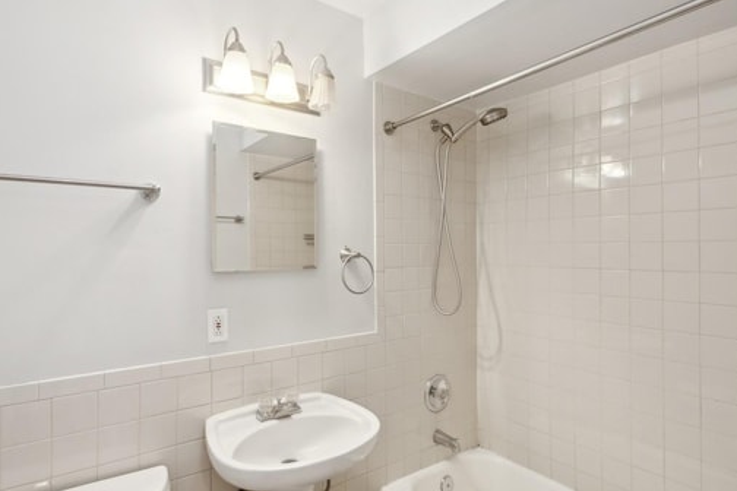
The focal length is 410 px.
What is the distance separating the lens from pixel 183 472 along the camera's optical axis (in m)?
1.36

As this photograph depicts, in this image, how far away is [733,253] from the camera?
156cm

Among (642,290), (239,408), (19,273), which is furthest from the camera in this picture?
(642,290)

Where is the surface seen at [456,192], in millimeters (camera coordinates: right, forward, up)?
(480, 2278, 295)

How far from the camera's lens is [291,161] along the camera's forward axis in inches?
64.8

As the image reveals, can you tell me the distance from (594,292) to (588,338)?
21 cm

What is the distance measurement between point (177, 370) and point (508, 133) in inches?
77.3

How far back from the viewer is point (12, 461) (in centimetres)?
109

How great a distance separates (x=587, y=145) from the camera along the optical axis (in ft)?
6.41

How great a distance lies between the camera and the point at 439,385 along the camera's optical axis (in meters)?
2.12

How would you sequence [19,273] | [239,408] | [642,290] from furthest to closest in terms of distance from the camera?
[642,290], [239,408], [19,273]

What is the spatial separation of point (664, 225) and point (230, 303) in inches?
68.8

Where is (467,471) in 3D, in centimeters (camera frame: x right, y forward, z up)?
(51, 218, -118)

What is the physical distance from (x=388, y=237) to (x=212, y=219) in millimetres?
829

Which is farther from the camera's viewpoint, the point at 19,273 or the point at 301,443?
the point at 301,443

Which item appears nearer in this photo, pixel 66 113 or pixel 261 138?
pixel 66 113

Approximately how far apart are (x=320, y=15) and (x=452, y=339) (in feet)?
5.62

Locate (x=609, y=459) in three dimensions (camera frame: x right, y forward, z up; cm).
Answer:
(106, 188, -95)

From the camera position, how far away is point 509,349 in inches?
88.4

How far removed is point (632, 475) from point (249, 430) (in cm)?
163

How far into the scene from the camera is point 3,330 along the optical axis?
1085mm

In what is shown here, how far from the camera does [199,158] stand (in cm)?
143
